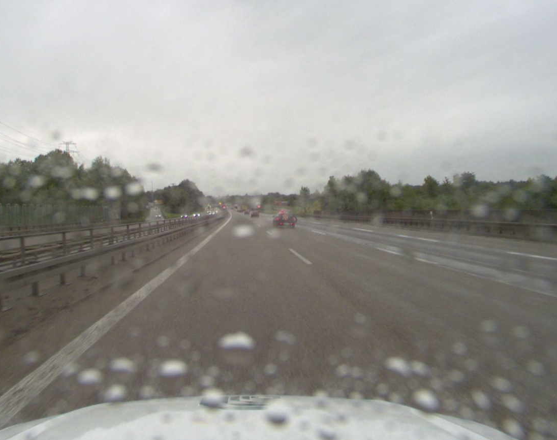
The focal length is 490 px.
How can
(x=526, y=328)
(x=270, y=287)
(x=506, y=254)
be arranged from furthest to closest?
(x=506, y=254) → (x=270, y=287) → (x=526, y=328)

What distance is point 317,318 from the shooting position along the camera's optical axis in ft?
23.8

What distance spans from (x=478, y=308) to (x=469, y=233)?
2419 centimetres

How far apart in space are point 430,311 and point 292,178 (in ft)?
120

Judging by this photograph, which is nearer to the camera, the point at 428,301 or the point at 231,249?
the point at 428,301

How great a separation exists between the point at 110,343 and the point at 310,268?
8.47 metres

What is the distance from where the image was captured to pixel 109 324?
266 inches

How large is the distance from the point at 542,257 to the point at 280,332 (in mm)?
13364

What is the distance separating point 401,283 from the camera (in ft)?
35.3

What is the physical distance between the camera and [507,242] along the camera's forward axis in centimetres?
2453

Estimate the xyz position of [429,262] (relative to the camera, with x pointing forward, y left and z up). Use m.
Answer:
(15.28, -4.40, -1.26)

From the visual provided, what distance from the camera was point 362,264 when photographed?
48.4 ft

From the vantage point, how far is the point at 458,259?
1627 centimetres

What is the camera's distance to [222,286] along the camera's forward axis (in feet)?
34.6

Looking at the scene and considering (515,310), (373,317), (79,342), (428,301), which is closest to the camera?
(79,342)

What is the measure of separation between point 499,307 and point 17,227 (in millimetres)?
55717

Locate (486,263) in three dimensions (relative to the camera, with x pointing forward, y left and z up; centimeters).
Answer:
(1463, -578, -121)

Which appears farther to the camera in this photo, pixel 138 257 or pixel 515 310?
pixel 138 257

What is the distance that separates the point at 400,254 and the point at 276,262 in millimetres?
5578

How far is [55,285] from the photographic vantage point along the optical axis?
32.1ft

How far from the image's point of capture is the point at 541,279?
11.6 meters

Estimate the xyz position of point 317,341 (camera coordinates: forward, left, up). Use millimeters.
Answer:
(6022, -432, -1437)
